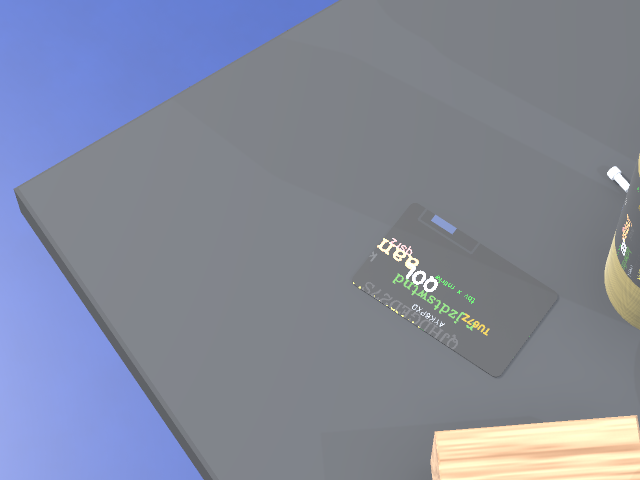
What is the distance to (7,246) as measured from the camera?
1.723 metres

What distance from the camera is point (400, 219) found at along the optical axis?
0.961 m

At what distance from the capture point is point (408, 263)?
951mm

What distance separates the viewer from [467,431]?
0.869m

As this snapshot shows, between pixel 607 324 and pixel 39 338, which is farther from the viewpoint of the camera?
pixel 39 338

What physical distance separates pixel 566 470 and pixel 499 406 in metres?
0.067

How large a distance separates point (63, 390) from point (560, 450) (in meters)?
0.863

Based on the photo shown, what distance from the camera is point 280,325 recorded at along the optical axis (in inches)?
36.92

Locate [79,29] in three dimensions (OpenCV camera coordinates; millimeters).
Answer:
(-223, -195, 1819)

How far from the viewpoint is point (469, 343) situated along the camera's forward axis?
93.3 centimetres

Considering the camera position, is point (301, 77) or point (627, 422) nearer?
point (627, 422)

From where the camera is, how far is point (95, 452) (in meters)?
1.641

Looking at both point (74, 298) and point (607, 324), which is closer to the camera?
point (607, 324)

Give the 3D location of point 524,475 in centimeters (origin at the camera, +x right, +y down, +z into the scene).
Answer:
(9.0, 10.3, 86.0)

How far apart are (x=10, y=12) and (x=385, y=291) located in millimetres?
968

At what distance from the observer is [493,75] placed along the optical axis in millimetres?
997

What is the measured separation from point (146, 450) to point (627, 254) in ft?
2.688
